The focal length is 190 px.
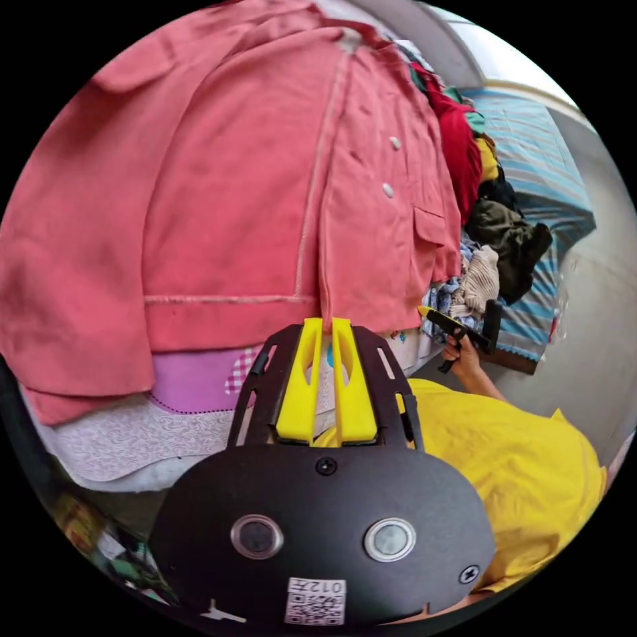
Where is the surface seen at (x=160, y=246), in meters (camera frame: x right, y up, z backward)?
(-0.102, 0.047, -0.091)

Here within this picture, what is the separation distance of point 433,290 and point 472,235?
41.9 centimetres

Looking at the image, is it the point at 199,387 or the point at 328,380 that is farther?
the point at 328,380

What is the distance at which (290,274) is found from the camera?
0.157 m

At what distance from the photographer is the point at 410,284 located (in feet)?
0.999

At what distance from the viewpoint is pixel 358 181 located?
0.183 metres

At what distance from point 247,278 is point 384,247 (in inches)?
7.39

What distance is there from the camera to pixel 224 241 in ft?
0.386

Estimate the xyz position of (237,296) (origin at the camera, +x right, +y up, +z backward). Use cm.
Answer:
(-6.1, 1.7, -13.3)

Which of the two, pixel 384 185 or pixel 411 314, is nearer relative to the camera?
pixel 384 185

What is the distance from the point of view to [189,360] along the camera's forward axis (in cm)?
11.9

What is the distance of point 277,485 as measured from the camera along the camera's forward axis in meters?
0.039

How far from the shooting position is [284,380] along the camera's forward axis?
0.260ft

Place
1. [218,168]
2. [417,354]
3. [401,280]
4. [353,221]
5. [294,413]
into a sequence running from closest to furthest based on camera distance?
[294,413], [218,168], [353,221], [401,280], [417,354]

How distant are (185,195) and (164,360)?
11.7cm

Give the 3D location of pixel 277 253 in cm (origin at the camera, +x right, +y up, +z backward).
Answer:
(-3.3, 5.3, -14.6)

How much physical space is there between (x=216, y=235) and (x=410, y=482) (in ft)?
0.534

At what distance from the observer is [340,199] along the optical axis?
17.1 centimetres

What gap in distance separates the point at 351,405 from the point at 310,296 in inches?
4.71

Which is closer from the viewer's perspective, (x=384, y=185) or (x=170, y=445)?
(x=170, y=445)

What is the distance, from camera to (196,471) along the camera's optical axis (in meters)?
0.039

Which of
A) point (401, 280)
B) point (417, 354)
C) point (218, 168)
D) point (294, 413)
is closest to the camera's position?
point (294, 413)

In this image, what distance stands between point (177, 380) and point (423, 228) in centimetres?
40.8
